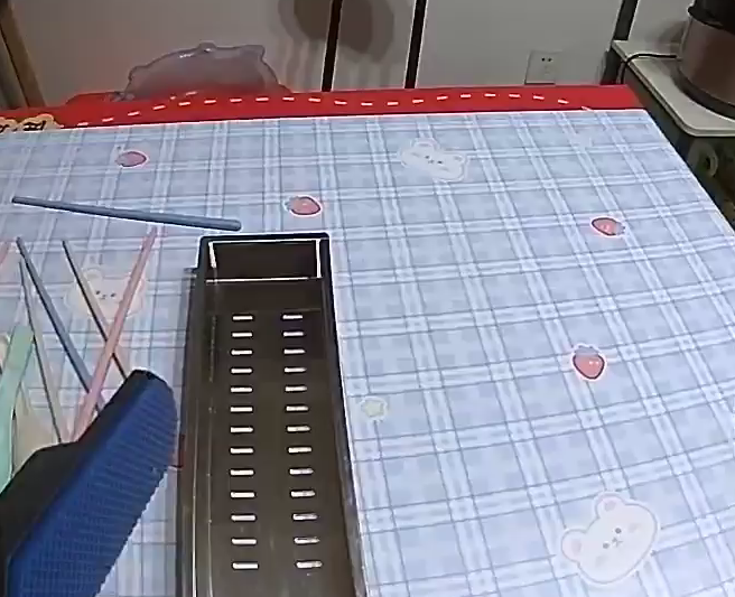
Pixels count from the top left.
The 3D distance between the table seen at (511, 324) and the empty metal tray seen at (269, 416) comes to 8 inches.
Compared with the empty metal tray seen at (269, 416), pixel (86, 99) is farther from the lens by 38 inches.
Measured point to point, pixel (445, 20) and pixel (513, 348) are 45 inches apart.
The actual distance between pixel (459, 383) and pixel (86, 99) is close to 50 inches.
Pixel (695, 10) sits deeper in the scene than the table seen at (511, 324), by 28 inches.
